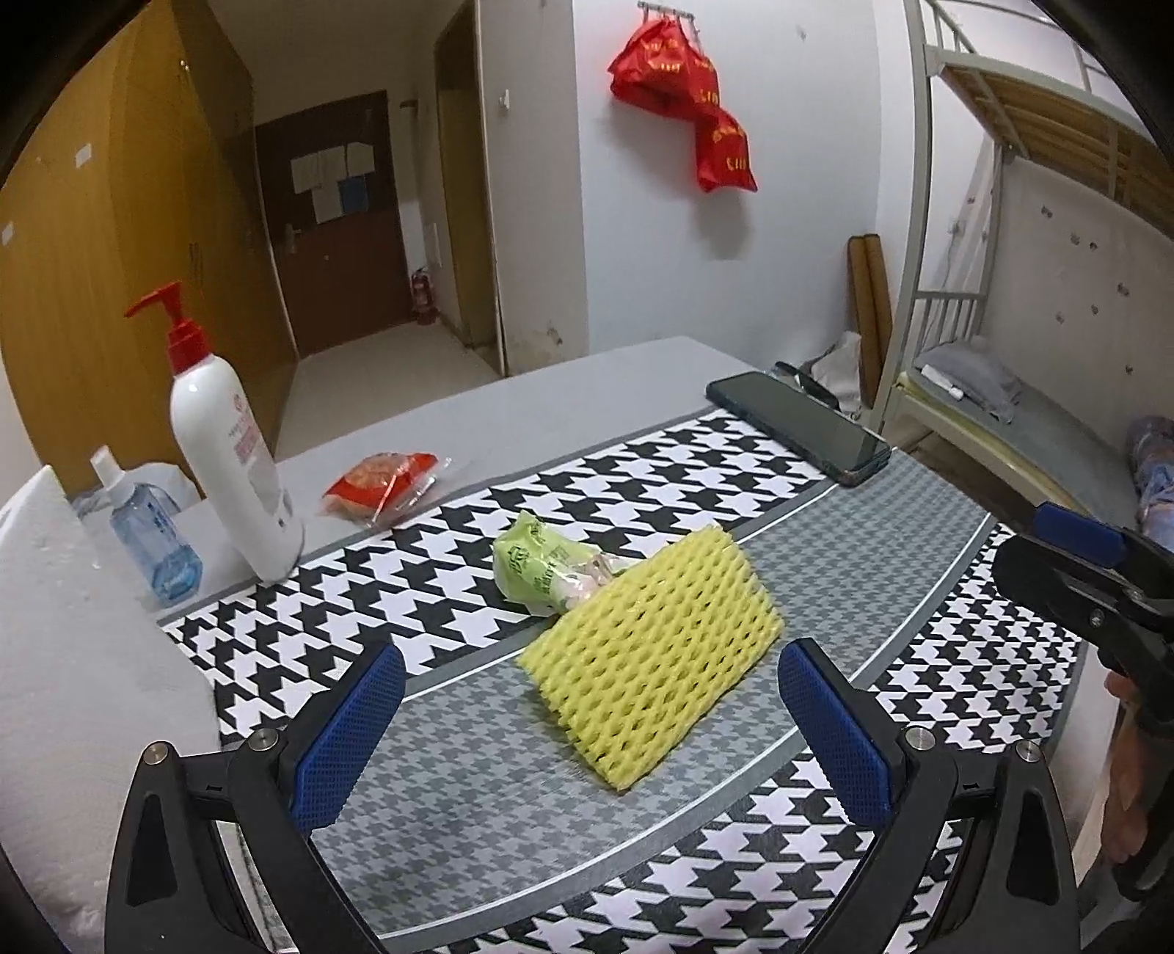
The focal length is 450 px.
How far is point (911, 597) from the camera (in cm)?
21.3
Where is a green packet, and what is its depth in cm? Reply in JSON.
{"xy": [539, 565], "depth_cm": 20.4}
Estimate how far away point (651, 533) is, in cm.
26.7
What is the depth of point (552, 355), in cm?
156.7
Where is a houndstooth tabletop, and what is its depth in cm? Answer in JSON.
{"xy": [456, 792], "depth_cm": 15.5}
